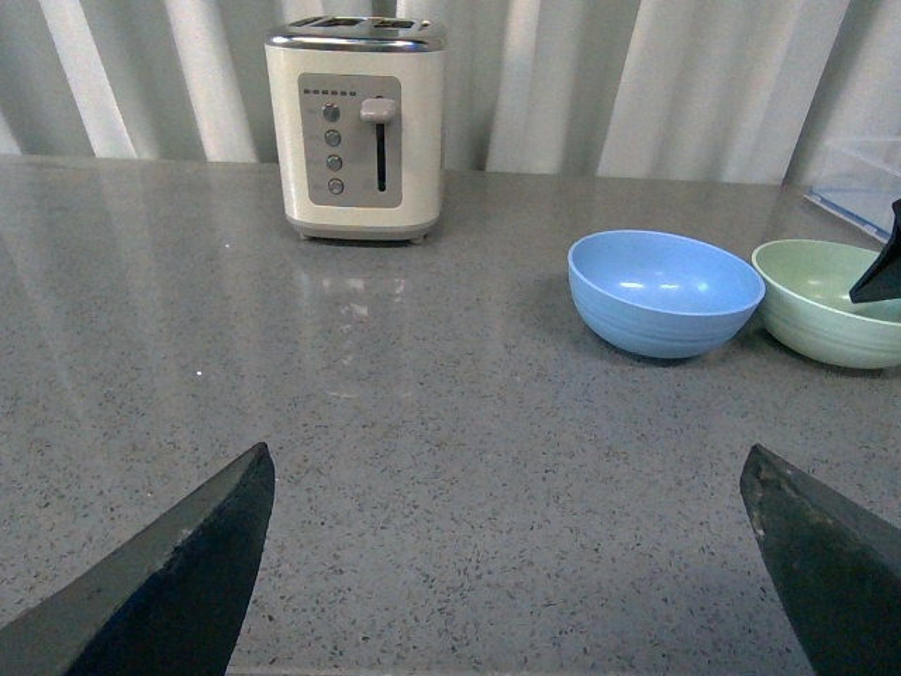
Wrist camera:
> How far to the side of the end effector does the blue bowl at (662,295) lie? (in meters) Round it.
0.16 meters right
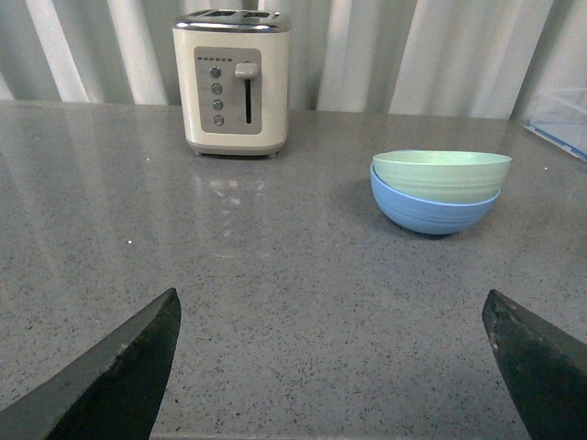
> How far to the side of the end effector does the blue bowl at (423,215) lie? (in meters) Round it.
0.12 meters right
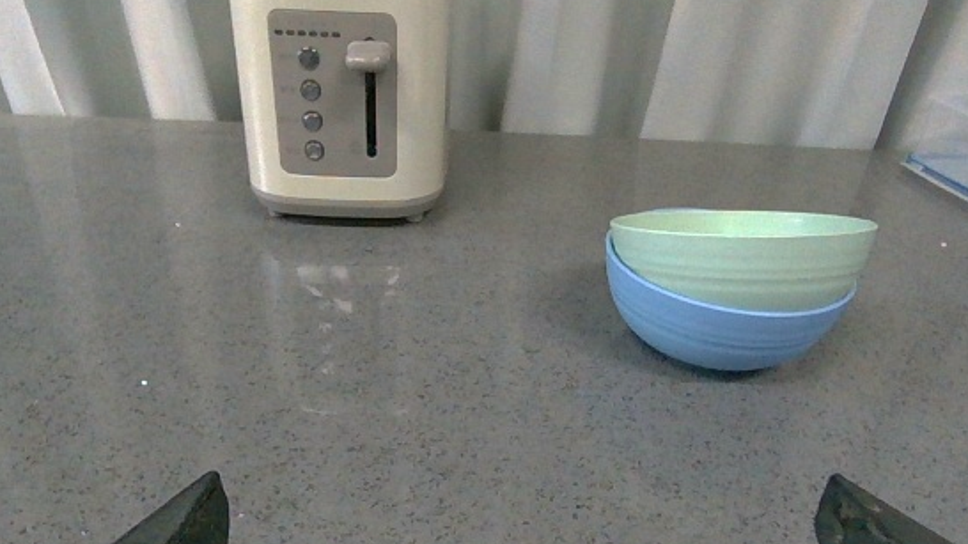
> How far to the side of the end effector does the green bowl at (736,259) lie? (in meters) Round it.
0.13 meters right
